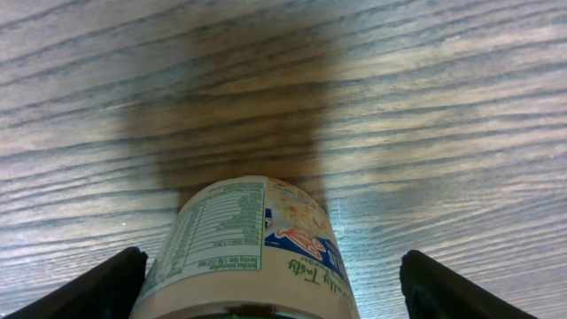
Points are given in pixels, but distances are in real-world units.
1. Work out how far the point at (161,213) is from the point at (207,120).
4.6 cm
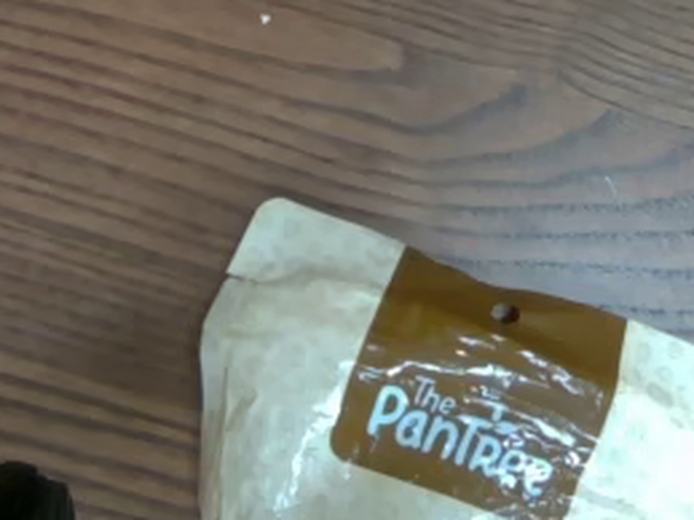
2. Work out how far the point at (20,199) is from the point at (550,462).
17.0 cm
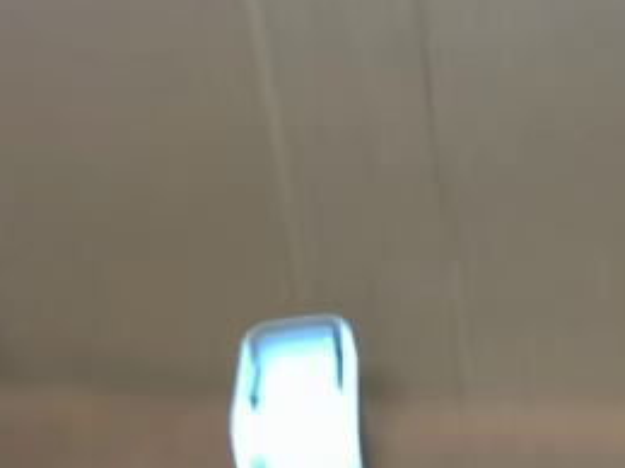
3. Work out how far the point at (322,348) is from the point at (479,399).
15.5 cm
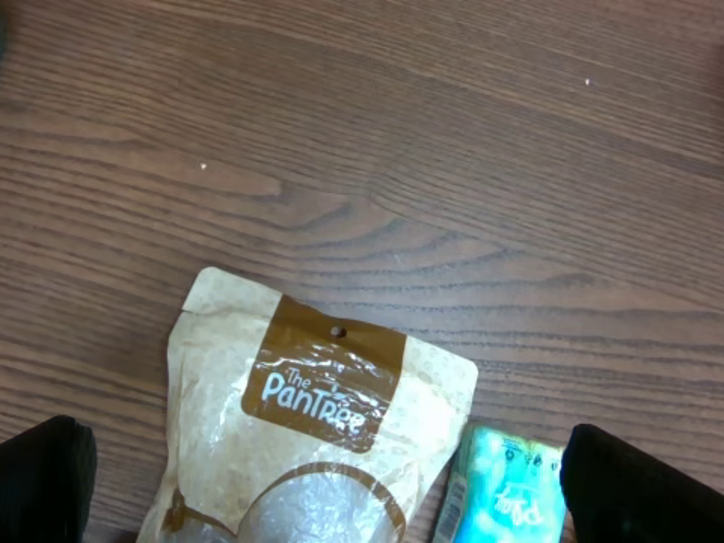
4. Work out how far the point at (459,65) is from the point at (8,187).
26.5 cm
